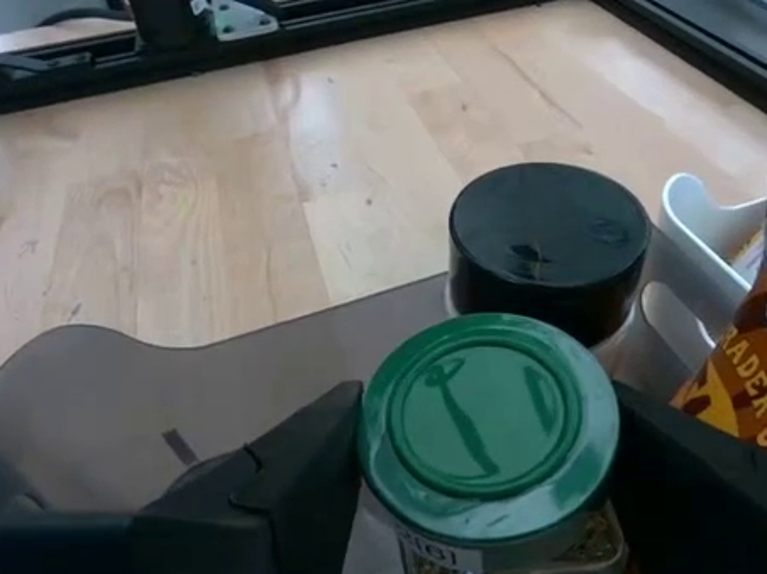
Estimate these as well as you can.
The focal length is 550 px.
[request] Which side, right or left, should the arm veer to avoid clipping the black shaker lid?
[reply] Left.
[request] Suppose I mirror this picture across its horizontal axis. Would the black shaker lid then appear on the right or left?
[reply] Right.
